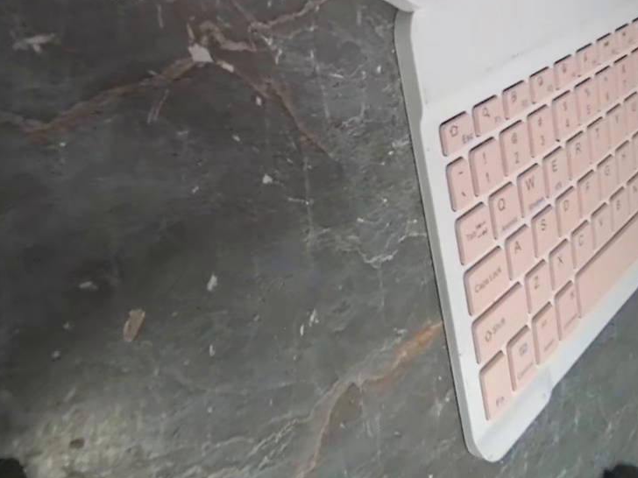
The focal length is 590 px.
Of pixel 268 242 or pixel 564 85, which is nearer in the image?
pixel 268 242

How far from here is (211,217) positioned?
13.0 centimetres

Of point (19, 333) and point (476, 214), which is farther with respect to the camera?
point (476, 214)

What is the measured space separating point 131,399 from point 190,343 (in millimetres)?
16

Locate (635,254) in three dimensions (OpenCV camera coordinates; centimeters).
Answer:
(14.6, 0.5, 27.7)

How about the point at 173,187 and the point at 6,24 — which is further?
the point at 173,187

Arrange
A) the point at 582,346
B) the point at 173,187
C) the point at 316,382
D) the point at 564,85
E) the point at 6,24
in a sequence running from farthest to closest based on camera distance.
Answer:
the point at 582,346 > the point at 564,85 > the point at 316,382 > the point at 173,187 > the point at 6,24

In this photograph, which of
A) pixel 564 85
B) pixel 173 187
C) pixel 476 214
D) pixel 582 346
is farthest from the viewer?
pixel 582 346

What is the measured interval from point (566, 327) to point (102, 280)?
18.8cm

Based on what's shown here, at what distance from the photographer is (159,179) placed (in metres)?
0.120

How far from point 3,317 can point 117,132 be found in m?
0.037

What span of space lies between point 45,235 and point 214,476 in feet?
0.219

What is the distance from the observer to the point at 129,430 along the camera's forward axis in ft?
0.410

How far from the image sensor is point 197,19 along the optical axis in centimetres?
11.9

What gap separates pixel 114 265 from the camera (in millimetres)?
117

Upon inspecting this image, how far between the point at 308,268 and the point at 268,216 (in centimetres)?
1.9

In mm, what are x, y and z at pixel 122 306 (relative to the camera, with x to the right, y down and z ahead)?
(-39, 12, 119)

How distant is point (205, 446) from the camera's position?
138 mm

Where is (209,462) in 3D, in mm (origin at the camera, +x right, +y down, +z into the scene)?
(-25, 47, 140)

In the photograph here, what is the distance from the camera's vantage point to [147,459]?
12.9 centimetres

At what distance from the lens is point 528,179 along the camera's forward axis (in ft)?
0.683

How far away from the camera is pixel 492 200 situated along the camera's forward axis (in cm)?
19.6
